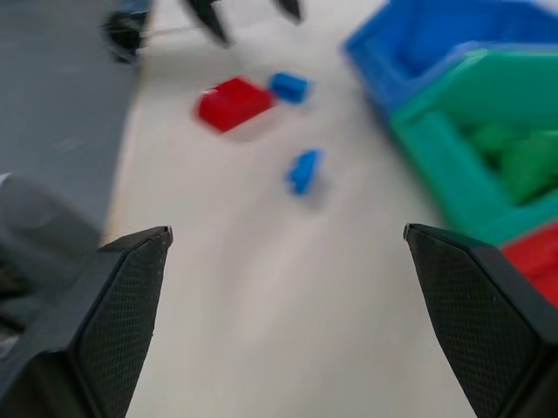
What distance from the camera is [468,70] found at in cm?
21.2

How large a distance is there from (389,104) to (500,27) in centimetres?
17.8

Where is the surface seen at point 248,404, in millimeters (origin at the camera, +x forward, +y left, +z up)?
(138, 10, -79)

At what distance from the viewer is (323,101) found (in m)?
0.308

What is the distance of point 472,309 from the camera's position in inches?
2.79

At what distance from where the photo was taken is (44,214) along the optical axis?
362 mm

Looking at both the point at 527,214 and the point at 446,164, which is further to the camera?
the point at 446,164

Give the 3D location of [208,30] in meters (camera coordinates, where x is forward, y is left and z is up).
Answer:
(0.300, 0.058, 0.156)

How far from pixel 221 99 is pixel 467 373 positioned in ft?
0.767

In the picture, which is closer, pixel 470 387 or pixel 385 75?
pixel 470 387

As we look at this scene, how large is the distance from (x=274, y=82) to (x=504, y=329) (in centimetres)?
26.8

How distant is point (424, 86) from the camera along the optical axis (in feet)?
0.743

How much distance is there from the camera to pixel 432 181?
20.2 centimetres

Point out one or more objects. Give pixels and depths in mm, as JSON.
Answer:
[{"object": "red block", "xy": [232, 104], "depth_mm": 259}, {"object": "smaller blue block", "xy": [303, 170], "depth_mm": 219}]

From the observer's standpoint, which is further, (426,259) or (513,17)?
(513,17)

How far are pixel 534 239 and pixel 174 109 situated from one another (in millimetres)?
252

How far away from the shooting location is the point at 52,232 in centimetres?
36.7

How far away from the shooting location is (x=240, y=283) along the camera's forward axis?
0.177 meters
